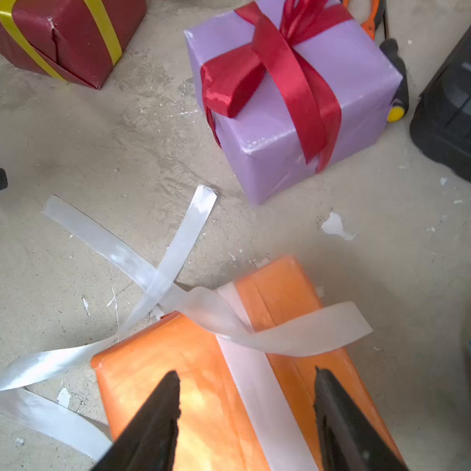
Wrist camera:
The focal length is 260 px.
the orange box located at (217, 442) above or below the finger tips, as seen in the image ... Below
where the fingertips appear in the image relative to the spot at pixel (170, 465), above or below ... Above
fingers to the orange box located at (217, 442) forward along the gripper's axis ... 1.4 cm
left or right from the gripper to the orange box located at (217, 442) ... Left
